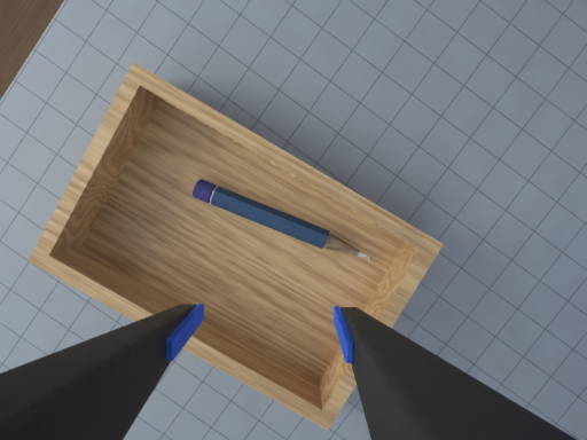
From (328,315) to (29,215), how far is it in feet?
0.591

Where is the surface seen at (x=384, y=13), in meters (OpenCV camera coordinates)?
(0.049, -0.112, 0.212)

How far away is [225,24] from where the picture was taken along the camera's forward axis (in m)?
0.214

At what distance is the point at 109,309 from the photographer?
0.745ft

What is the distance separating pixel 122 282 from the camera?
20.7cm

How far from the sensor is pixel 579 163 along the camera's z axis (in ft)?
0.713

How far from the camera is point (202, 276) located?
8.73 inches

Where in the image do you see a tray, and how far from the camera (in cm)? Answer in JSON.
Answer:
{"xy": [225, 257], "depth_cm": 22.1}

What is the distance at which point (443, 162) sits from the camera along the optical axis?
218mm

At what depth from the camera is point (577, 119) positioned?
0.707 feet

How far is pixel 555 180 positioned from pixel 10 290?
317 mm

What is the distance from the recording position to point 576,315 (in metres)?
0.224

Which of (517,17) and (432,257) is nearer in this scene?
(432,257)

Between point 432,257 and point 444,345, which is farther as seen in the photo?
point 444,345

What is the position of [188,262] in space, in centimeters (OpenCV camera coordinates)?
(-5.9, 2.4, 22.1)

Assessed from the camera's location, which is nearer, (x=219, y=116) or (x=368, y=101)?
(x=219, y=116)

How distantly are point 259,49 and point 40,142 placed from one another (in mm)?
133

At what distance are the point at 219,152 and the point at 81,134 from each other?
7.9 centimetres

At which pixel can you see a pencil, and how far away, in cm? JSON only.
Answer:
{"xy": [271, 218], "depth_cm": 20.8}
